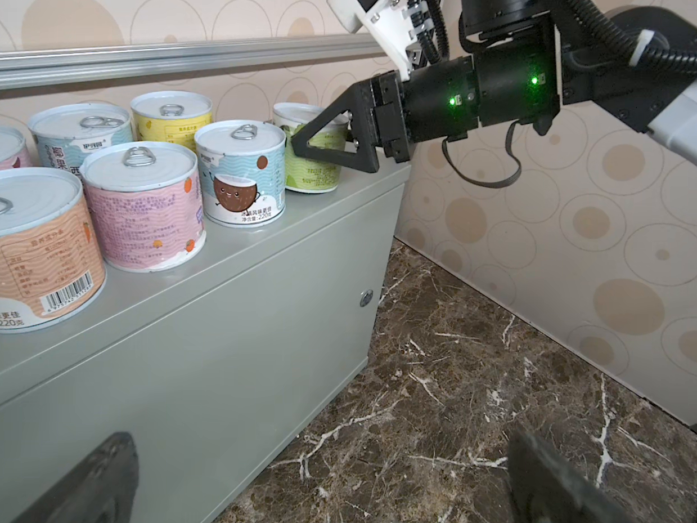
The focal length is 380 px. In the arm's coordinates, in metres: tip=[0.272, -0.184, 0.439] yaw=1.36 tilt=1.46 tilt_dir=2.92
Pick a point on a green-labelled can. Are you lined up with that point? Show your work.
Green-labelled can: at (308, 175)
Going straight down, the gripper lands: below the picture
Error right in the picture: about -0.004 m
Error up in the picture: about 0.274 m
Picture right, in the arm's axes = (cos(yaw), sin(yaw)) = (cos(1.36), sin(1.36)) = (0.209, 0.978)
Picture up, in the arm's axes = (-sin(yaw), cos(yaw)) = (-0.978, 0.209)
Move = error right * picture right + error up * picture up = -0.004 * (0.209, 0.978) + 0.274 * (-0.978, 0.209) = (-0.269, 0.053) m
Target = tip + move = (0.272, -0.184) + (-0.269, 0.053) = (0.003, -0.131) m
Length of the move = sqrt((-0.269)^2 + 0.053^2) = 0.274 m
Lined up (within 0.02 m)? 0.274 >= 0.02, so no
